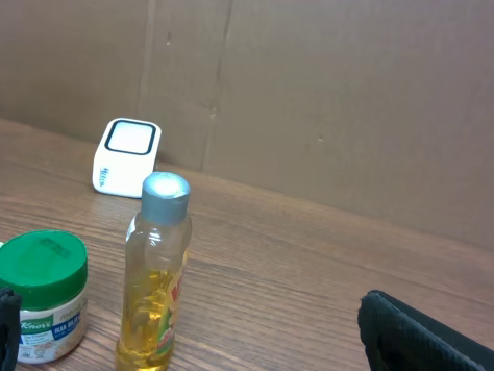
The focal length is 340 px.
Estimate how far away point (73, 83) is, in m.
0.684
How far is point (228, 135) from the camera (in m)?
0.622
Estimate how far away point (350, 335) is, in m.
0.340
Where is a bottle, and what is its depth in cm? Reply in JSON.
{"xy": [161, 228], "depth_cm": 21.7}
